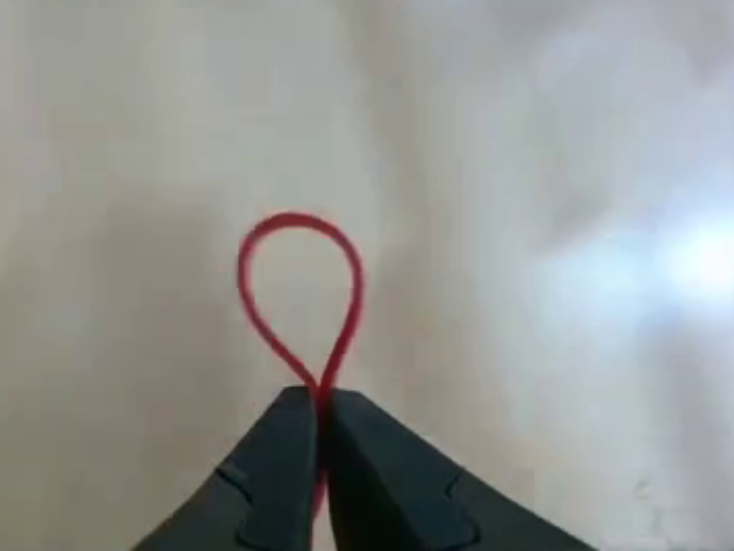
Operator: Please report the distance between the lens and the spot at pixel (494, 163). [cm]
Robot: Around 17.9 centimetres.
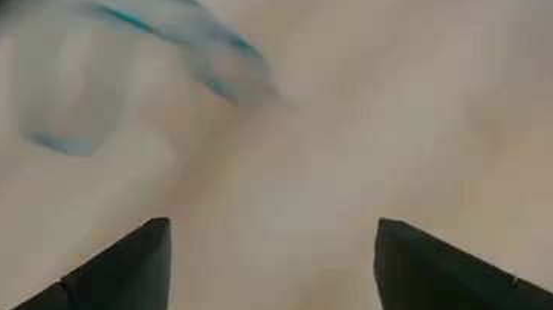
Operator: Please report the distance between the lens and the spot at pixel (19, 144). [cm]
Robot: Around 19.1 centimetres.
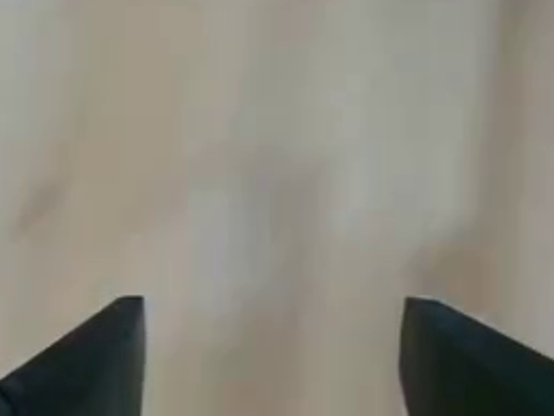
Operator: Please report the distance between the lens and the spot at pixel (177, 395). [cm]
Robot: Around 21.5 centimetres.
